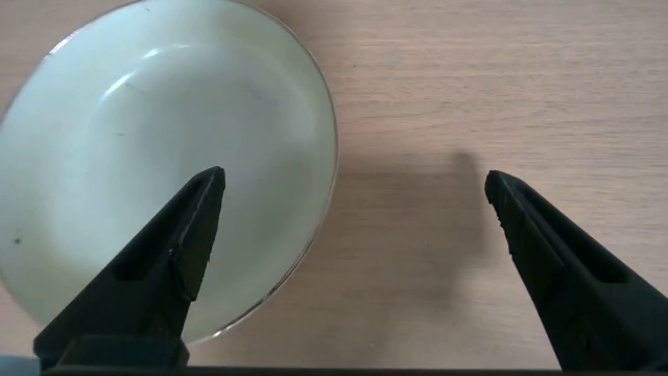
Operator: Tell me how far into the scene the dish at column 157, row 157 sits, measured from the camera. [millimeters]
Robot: 167 millimeters.
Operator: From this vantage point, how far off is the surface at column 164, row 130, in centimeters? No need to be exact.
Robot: 17 centimeters.
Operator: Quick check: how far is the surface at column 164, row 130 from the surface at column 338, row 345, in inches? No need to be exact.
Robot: 5 inches.
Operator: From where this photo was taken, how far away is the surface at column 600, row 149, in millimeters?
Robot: 146 millimeters.
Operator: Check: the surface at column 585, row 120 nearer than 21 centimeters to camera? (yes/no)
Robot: Yes.
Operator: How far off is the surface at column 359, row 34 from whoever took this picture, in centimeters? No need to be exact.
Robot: 18 centimeters.
